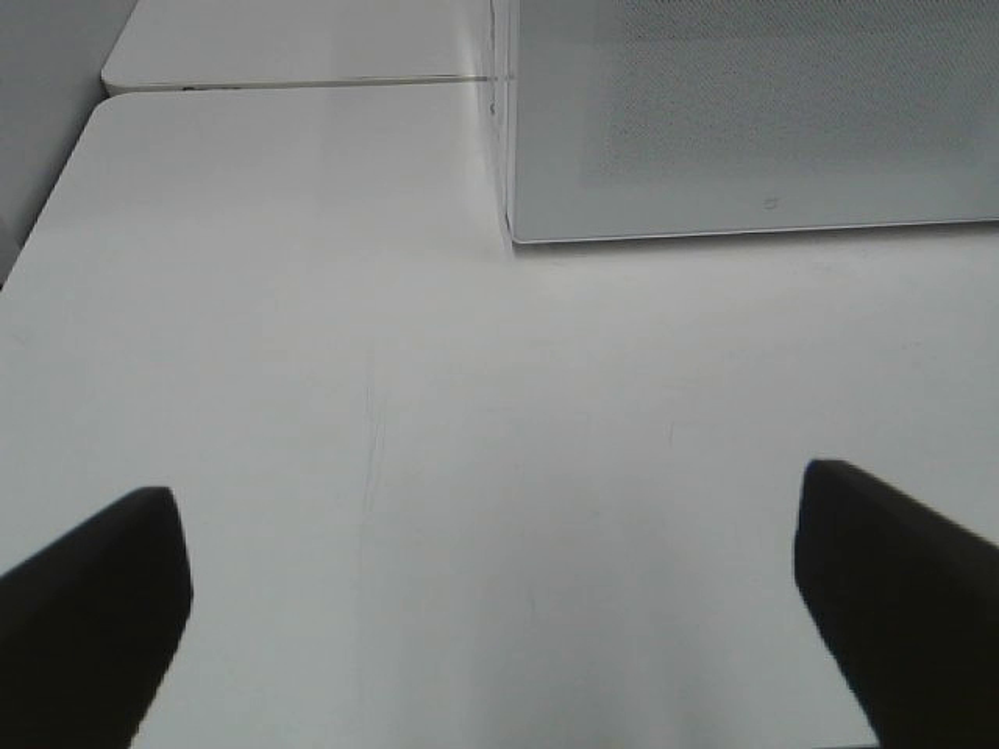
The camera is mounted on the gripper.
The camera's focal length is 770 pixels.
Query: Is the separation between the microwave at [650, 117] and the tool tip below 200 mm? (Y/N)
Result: N.
